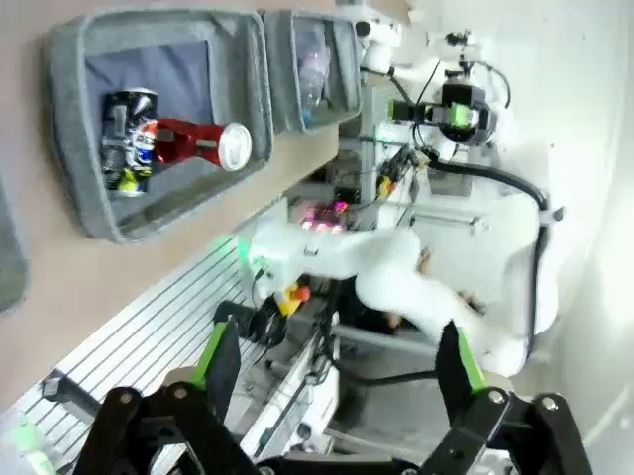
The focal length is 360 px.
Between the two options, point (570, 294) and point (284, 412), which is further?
point (570, 294)

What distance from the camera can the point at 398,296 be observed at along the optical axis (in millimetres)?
740

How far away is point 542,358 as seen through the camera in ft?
10.580

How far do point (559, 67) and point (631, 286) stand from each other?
76.27 inches

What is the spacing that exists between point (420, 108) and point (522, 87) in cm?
296.8

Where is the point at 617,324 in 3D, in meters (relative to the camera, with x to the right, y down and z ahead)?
(2.269, 0.633, 2.040)

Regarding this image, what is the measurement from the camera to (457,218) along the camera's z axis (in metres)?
3.191

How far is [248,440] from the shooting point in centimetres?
82.1

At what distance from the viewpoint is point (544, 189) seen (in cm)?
54.7

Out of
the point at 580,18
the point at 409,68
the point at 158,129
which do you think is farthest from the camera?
the point at 580,18

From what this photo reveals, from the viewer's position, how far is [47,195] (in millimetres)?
273

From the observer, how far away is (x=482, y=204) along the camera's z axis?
3.210 m

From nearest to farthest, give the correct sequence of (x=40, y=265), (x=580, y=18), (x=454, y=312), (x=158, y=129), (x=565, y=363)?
(x=40, y=265), (x=158, y=129), (x=454, y=312), (x=580, y=18), (x=565, y=363)

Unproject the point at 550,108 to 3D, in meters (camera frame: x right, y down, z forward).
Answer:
(2.033, -1.193, 2.603)

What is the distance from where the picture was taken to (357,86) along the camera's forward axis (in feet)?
2.521

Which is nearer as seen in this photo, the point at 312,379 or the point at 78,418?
the point at 78,418

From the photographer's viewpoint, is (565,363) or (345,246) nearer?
(345,246)

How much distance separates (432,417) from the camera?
2789mm

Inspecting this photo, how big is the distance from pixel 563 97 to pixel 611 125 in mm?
544

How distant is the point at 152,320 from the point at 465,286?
3.576 metres

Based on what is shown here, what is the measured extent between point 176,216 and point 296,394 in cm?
84.4

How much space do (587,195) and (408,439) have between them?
2.753 m

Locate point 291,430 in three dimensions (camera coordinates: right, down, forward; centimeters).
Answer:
(-9.7, 59.3, 101.9)
